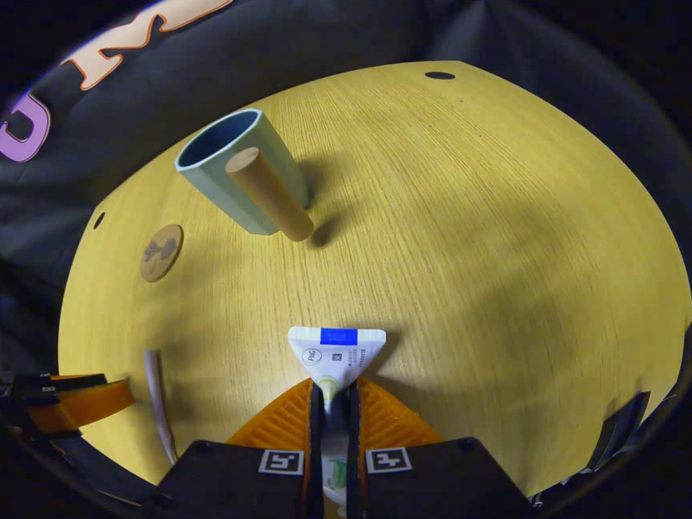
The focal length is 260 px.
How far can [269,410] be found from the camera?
0.086m

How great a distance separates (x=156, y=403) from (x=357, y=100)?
44.3 cm

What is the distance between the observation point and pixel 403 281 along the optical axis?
6.00 inches

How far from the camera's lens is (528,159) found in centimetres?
17.3

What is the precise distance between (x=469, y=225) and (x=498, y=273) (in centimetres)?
4.2

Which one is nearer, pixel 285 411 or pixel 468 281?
pixel 285 411

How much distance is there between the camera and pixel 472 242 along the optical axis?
152 mm

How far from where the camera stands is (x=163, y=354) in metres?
0.169

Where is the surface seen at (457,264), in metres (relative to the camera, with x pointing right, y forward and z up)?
(0.069, 0.148, -0.003)

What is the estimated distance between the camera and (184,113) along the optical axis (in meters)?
0.388

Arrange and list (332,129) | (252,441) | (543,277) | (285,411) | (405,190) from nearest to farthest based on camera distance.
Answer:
(252,441), (285,411), (543,277), (405,190), (332,129)

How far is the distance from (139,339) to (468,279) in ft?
0.961

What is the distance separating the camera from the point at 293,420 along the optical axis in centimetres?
8.2

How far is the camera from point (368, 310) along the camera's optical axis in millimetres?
149

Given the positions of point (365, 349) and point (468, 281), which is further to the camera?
point (468, 281)

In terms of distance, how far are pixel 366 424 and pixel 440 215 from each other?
0.149 metres

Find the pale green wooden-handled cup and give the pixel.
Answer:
(239, 173)

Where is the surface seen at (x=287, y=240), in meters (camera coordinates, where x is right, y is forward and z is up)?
(-0.044, 0.191, 0.017)

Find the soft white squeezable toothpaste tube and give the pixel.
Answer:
(336, 355)
